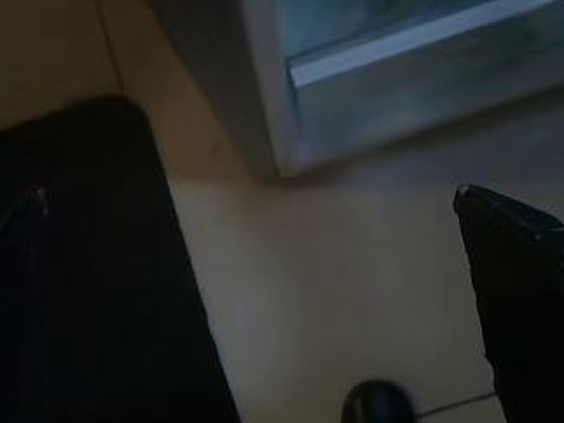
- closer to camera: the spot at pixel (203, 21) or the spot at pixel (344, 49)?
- the spot at pixel (203, 21)
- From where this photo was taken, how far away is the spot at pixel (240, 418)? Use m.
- about 0.675 m
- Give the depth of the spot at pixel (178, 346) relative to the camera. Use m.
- about 0.681 m
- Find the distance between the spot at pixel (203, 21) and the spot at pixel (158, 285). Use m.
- about 0.518 m
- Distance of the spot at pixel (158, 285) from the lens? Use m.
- about 0.688 m
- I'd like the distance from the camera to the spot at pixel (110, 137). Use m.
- about 0.710 m
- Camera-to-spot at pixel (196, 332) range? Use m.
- about 0.682 m
